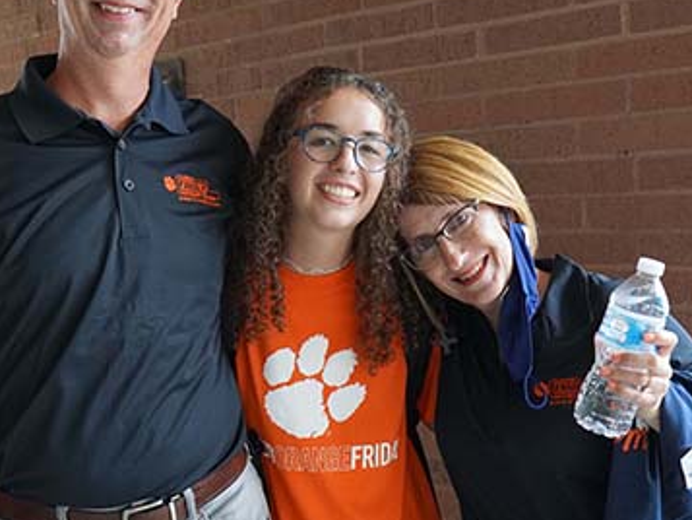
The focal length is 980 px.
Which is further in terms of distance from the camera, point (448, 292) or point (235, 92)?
point (235, 92)

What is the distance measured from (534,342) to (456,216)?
10.3 inches

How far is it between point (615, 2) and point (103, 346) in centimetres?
136

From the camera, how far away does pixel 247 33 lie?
3116 mm

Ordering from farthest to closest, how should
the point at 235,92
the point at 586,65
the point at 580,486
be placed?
the point at 235,92, the point at 586,65, the point at 580,486

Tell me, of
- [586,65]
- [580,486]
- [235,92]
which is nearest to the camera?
[580,486]

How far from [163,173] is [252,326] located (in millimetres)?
348

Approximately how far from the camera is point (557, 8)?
232 centimetres

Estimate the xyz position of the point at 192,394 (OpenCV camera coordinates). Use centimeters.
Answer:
(-29, 25, 185)

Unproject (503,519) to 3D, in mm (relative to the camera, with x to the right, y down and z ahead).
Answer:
(280, 462, 1778)

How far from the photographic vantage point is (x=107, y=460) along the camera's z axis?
177 cm

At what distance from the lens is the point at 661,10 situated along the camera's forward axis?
2152 millimetres

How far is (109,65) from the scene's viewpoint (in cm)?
184

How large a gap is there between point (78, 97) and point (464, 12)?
3.55 ft

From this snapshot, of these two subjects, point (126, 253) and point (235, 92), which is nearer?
point (126, 253)

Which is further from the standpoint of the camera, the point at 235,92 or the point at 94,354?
the point at 235,92

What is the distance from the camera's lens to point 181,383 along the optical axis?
5.99 ft

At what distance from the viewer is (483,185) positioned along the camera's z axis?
175 centimetres

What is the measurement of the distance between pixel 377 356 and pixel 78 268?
591 millimetres

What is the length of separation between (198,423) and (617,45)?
126 cm

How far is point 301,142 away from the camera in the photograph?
1853mm

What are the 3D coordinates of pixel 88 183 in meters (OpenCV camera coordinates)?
(-0.48, -0.14, 1.80)

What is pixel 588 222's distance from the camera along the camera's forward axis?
2.35 metres
